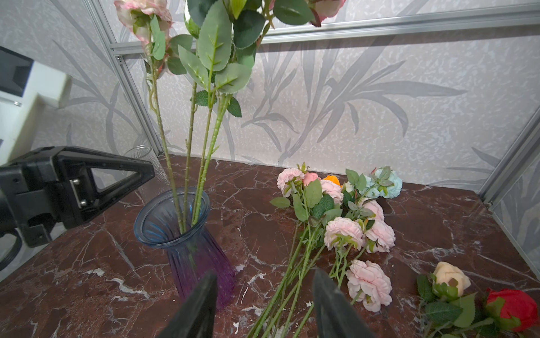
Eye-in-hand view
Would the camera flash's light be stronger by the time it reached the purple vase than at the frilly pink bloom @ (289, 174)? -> Yes.
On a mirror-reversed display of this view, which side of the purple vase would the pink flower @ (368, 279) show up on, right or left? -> Left.
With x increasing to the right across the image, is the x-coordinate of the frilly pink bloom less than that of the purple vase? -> No.
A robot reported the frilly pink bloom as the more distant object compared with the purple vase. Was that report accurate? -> Yes.
